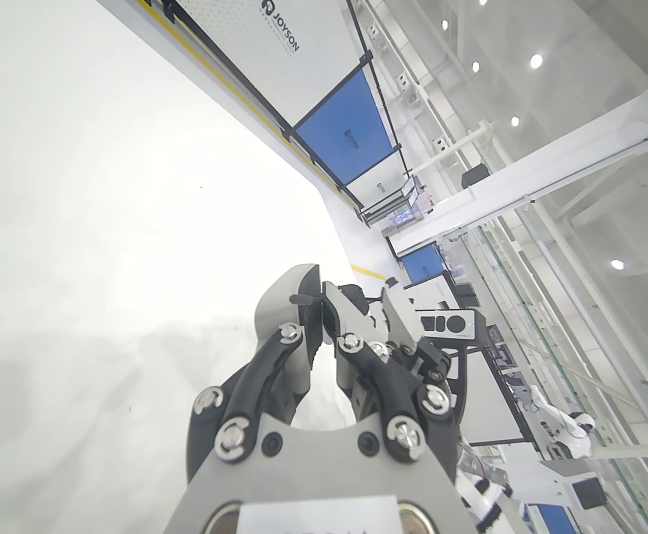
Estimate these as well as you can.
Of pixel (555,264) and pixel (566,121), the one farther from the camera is pixel (555,264).
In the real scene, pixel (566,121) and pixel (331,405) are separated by 4.30 m, point to point.
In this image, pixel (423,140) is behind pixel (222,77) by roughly 2.31 m.
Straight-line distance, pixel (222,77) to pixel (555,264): 4.90 m.
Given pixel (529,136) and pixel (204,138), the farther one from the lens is pixel (529,136).
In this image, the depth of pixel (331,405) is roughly 0.32 m.
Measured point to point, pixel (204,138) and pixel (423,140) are 4.86 m apart.
